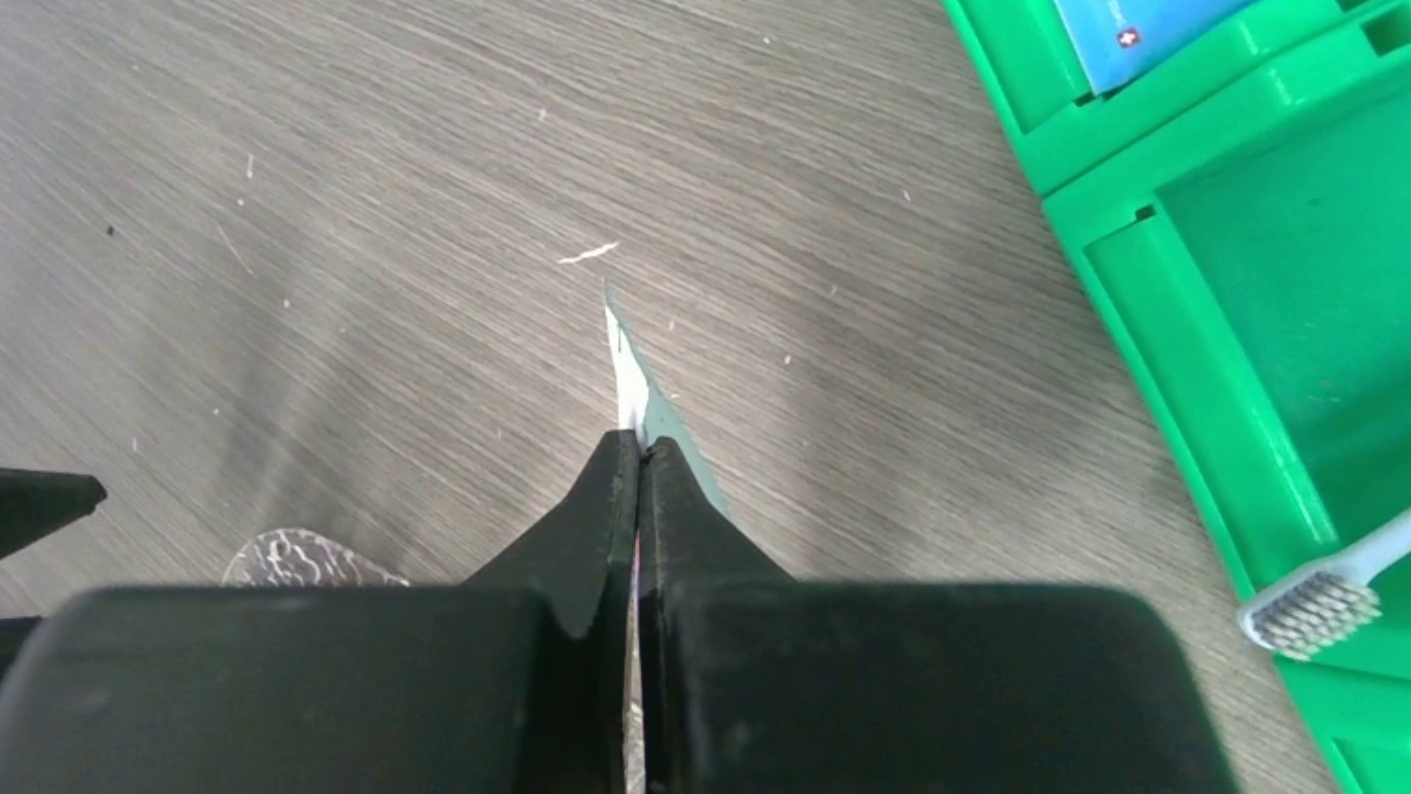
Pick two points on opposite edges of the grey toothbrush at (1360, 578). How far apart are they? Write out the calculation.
Physical size ≈ 1.3 cm
Edge pixels: (1344, 550), (1380, 613)
Size in pixels = sqrt((1380 - 1344)^2 + (613 - 550)^2) = 73 px
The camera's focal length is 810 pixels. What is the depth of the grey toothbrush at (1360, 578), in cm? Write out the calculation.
Depth = focal length * physical size / size in pixels = 810 * 1.3 / 73 = 14.4 cm
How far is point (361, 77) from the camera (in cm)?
34.0
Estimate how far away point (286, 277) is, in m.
0.365
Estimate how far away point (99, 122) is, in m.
0.421
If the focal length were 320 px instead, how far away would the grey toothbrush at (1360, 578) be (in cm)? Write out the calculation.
Depth = focal length * physical size / size in pixels = 320 * 1.3 / 73 = 5.7 cm
